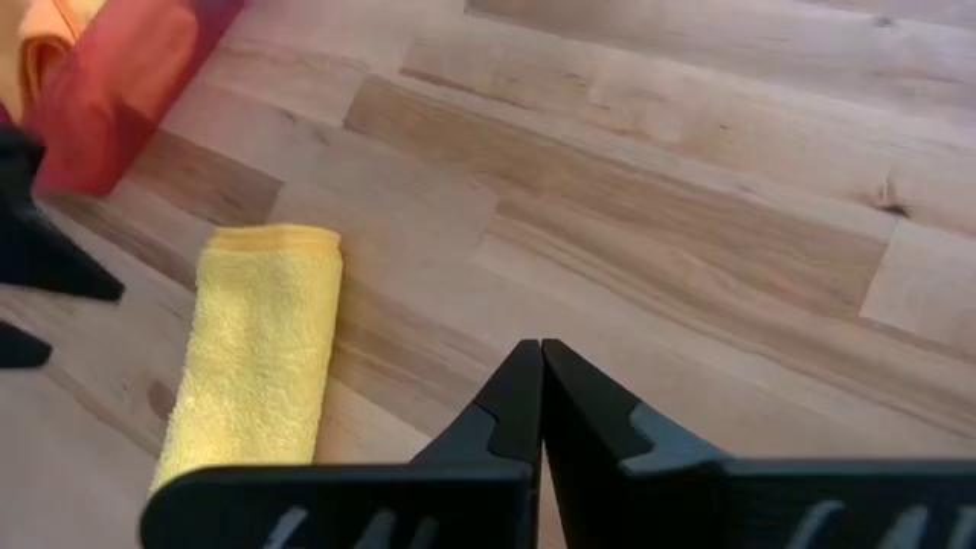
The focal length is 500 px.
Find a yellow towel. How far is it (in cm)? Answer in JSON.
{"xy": [269, 273], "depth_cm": 25.5}
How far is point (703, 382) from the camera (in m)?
0.215
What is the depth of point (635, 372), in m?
0.224
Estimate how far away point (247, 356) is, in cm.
24.9
